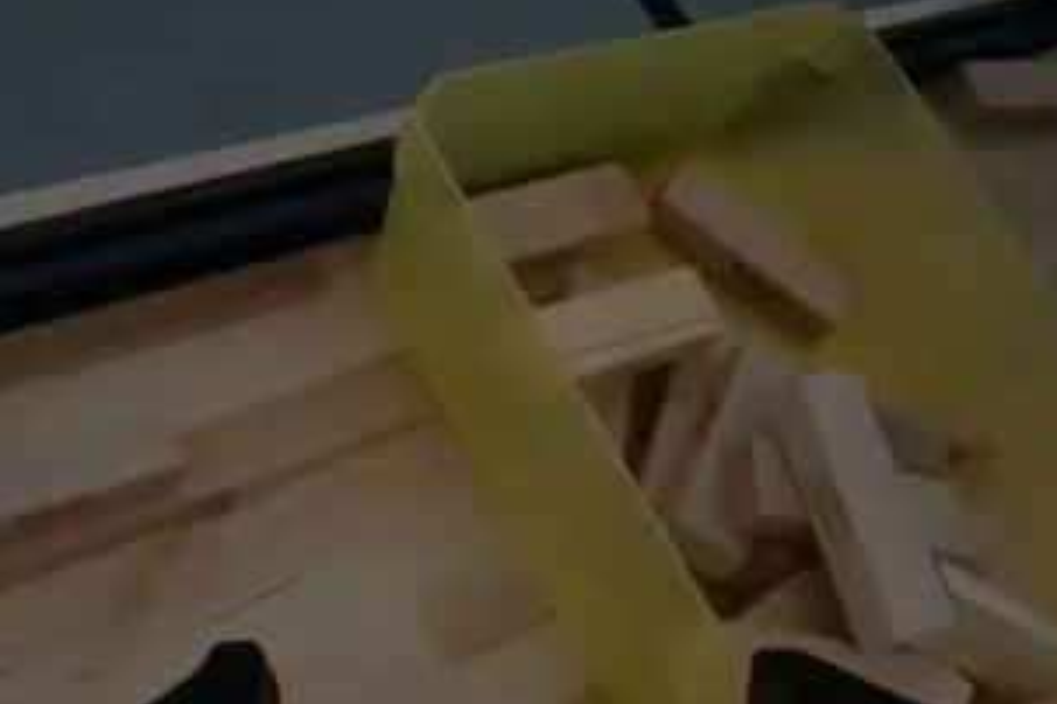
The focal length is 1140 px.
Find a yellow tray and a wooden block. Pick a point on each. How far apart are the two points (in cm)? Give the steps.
Yellow tray: at (771, 92), depth: about 39.7 cm
Wooden block: at (715, 222), depth: about 38.8 cm
Difference across the image: about 5.3 cm
Depth difference = 39.7 - 38.8 = 0.9 cm
Straight-line distance = sqrt(difference across the image^2 + depth difference^2) = sqrt(5.3^2 + 0.9^2) = 5.4 cm
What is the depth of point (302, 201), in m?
0.334
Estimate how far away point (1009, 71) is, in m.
0.496
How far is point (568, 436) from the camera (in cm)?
28.4
